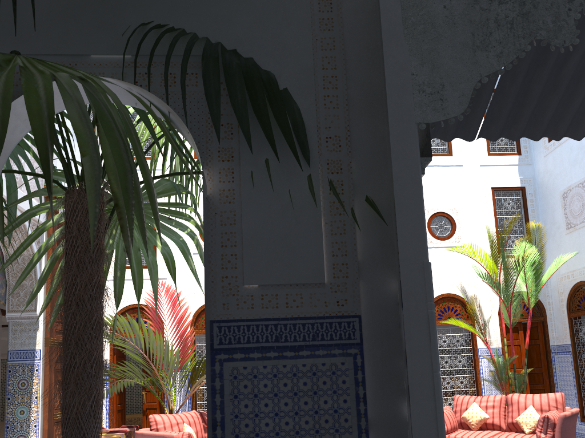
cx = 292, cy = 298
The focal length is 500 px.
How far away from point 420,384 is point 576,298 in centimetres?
566

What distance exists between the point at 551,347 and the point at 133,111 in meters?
5.66

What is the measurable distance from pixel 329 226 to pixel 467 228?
5.44m

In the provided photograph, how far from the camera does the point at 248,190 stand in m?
1.60

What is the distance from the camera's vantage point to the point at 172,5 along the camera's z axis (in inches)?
66.1

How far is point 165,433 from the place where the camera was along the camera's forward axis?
168 inches

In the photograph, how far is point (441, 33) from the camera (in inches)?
55.7

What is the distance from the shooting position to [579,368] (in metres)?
6.03

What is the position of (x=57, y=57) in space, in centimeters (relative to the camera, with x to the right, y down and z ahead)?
(-77, -78, 163)

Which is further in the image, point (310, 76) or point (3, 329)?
point (3, 329)

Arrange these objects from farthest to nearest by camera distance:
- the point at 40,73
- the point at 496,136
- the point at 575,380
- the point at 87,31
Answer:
the point at 575,380 → the point at 496,136 → the point at 87,31 → the point at 40,73

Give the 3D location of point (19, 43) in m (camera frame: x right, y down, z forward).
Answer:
(-0.89, -0.83, 1.62)

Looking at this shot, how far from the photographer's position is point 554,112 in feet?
7.91

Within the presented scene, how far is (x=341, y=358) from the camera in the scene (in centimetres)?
155

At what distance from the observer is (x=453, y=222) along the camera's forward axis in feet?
21.5

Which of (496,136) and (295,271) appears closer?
(295,271)

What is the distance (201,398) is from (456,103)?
7.24 m

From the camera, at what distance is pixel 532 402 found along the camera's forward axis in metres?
4.91

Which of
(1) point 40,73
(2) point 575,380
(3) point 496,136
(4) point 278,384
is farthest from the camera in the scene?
(2) point 575,380

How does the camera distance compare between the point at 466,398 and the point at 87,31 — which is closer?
the point at 87,31

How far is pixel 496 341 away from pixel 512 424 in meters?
1.63

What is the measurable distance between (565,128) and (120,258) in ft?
8.05

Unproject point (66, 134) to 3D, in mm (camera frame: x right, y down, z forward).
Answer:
(-909, -659, 2013)
